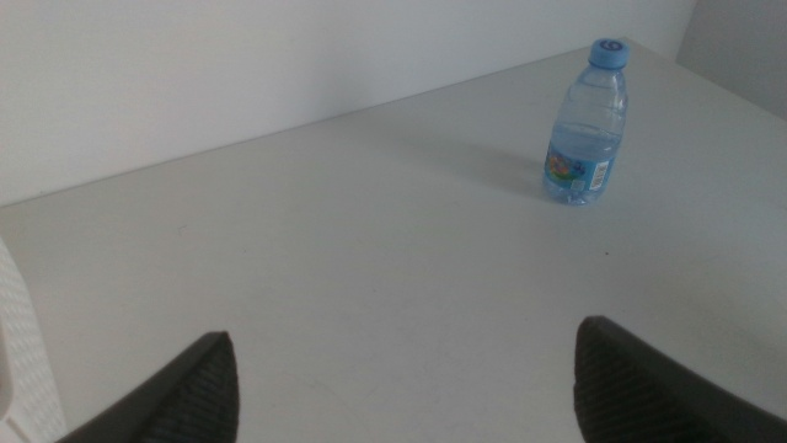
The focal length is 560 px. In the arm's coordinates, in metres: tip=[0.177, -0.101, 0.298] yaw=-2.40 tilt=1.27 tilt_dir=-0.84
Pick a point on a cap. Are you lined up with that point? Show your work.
Cap: pixel (610, 49)
Where the gripper would land if lowered vertically: below the image
Error right in the image ≈ 0.184 m
Error up in the image ≈ 0.375 m
Image right, in the arm's axes = (cos(yaw), sin(yaw)) = (cos(-2.40), sin(-2.40)) = (-0.737, -0.675)
Image up, in the arm's axes = (-sin(yaw), cos(yaw)) = (0.675, -0.737)
Move = error right · image right + error up · image up = 0.184 · (-0.737, -0.675) + 0.375 · (0.675, -0.737) = (0.118, -0.401) m
Target = tip + move = (0.177, -0.101) + (0.118, -0.401) = (0.295, -0.502) m
Distance to move = √(0.118² + (-0.401)²) = 0.418 m
Lined up (within 0.02 m)? 0.418 ≥ 0.02, so no
